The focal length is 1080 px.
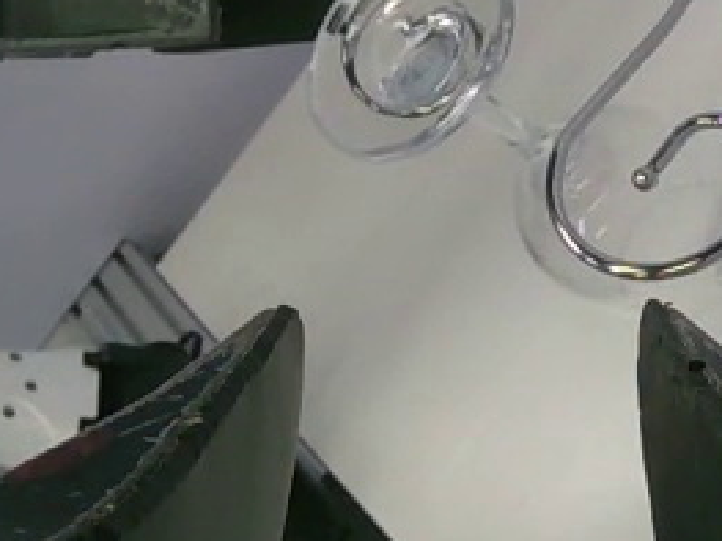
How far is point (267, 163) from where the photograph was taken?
903mm

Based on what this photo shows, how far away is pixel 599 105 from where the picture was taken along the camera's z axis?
672mm

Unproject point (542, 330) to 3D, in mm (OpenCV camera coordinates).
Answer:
(112, 37, 655)

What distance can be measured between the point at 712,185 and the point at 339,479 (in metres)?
0.301

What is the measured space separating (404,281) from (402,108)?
1.462ft

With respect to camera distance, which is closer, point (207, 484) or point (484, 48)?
point (207, 484)

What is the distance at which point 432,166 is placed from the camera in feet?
2.547

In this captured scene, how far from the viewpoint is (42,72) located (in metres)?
0.876

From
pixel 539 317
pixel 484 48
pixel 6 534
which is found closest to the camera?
pixel 6 534

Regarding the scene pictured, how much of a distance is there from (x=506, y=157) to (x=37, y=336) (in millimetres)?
473

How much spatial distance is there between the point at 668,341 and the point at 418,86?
18.5 cm

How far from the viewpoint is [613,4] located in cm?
72.8

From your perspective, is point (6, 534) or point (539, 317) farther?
point (539, 317)

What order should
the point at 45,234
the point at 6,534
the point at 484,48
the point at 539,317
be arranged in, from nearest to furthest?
the point at 6,534 → the point at 484,48 → the point at 539,317 → the point at 45,234

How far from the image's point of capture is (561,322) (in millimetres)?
648

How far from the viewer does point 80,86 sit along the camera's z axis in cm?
89.7

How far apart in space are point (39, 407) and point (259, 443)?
0.534 metres

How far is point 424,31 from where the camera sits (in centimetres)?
30.5

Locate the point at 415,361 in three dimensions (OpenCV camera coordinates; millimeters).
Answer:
(38, 58, 710)

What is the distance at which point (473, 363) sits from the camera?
679 millimetres

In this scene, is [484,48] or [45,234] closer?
[484,48]

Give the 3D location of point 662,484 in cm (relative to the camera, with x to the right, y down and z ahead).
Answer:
(3.6, 2.5, 12.6)

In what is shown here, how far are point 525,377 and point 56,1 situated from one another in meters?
0.428
